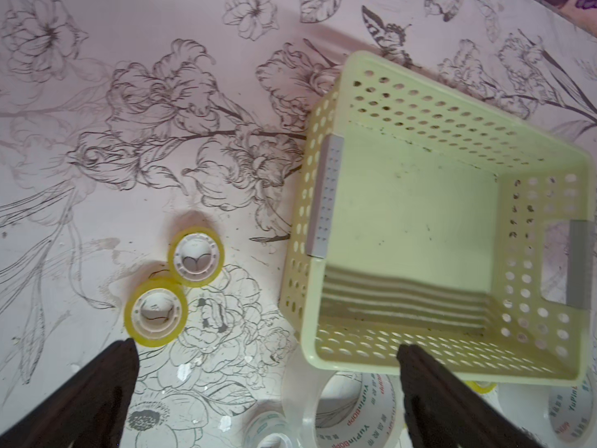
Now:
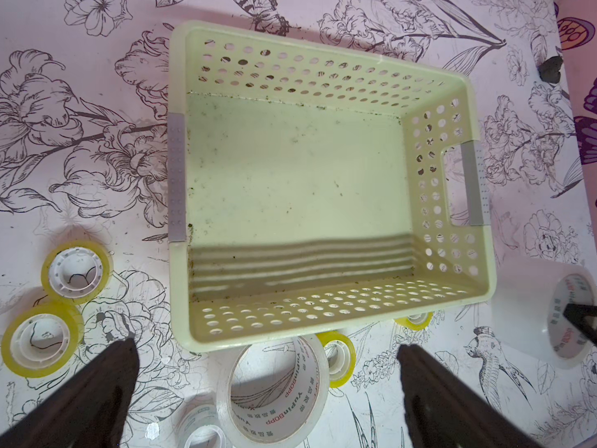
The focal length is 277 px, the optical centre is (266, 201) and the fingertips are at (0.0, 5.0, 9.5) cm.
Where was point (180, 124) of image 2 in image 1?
[340, 147]
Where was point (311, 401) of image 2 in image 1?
[382, 438]
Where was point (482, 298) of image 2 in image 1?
[568, 382]
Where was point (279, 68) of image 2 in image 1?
[414, 108]
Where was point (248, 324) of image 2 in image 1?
[352, 350]
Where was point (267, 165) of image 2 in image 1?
[368, 194]
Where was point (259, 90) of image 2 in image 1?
[380, 121]
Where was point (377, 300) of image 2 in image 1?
[451, 354]
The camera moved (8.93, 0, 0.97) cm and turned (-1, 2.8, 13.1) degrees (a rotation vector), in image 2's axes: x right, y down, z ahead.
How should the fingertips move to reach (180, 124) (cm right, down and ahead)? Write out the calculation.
In image 1: (340, 147)
Lens distortion: small
Without the rotation = (340, 147) rotated by (1, -2.8, -13.1) degrees = (312, 129)
Shift in x = 312 − 180 = 132 px
Pixels from centre = 312 − 266 = 46 px
Depth = (focal length × move right − pixels from centre × move ahead) ÷ shift = (277 × 8.93 − 46 × 0.97) ÷ 132 = (2473.61 − 44.62) ÷ 132 = 2428.99 ÷ 132 = 18.4 cm
Right of the camera ≈ -5.7 cm
Down from the camera ≈ -4.8 cm
Offset = (right, down, depth) − fingertips = (-5.7, -4.8, 18.4) − (0.0, 5.0, 9.5) = (-5.7, -9.8, 8.9) cm
If I closed now, would that point be between the fingertips? no
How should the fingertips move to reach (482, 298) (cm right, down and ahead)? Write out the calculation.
In image 1: (568, 382)
Lens distortion: small
Without the rotation = (568, 382) rotated by (1, -2.8, -13.1) degrees = (567, 299)
Shift in x = 567 − 482 = 85 px
Pixels from centre = 567 − 266 = 301 px
Depth = (focal length × move right − pixels from centre × move ahead) ÷ shift = (277 × 8.93 − 301 × 0.97) ÷ 85 = (2473.61 − 291.97) ÷ 85 = 2181.64 ÷ 85 = 25.7 cm
Right of the camera ≈ 20.2 cm
Down from the camera ≈ 8.4 cm
Offset = (right, down, depth) − fingertips = (20.2, 8.4, 25.7) − (0.0, 5.0, 9.5) = (20.2, 3.4, 16.2) cm
If I closed now, would that point be between the fingertips? no
